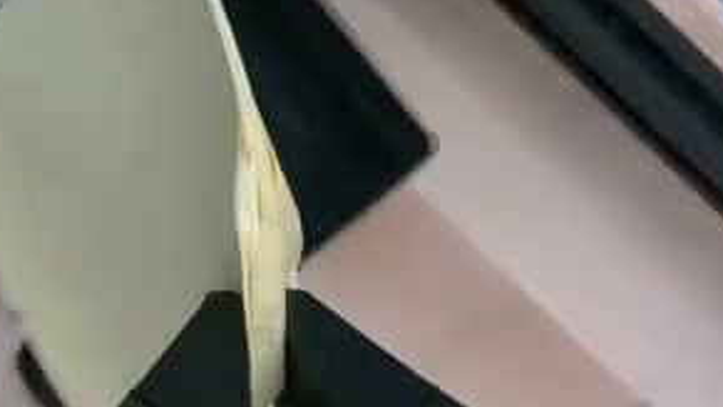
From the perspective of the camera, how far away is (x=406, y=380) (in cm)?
8.0

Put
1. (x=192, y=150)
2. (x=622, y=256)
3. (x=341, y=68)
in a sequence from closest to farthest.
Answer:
1. (x=192, y=150)
2. (x=341, y=68)
3. (x=622, y=256)

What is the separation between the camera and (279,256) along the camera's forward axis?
0.109 m

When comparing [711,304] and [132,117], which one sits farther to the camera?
[711,304]

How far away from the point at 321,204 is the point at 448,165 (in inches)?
1.44

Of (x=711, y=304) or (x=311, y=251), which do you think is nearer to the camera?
(x=311, y=251)

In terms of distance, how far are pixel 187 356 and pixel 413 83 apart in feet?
0.504

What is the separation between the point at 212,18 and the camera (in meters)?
0.106

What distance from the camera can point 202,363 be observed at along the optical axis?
8.0cm

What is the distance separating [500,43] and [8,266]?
0.146 m

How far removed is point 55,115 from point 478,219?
0.443 ft

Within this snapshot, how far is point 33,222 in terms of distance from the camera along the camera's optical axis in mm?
131

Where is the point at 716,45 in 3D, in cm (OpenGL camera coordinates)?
(8.7, 4.0, -22.4)

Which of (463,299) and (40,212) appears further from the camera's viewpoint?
(463,299)

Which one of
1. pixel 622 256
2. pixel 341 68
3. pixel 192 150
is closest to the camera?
pixel 192 150

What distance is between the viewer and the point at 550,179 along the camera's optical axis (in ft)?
0.766

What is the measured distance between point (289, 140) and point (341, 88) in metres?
0.020

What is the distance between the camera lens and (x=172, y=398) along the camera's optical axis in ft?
0.236

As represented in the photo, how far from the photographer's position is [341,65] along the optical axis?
0.218 m

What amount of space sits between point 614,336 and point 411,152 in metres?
0.077

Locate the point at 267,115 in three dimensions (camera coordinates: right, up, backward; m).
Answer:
(-0.026, 0.023, -0.216)

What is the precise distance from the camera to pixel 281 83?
0.216 meters

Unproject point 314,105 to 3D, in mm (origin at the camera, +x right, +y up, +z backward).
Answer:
(-13, 26, -218)
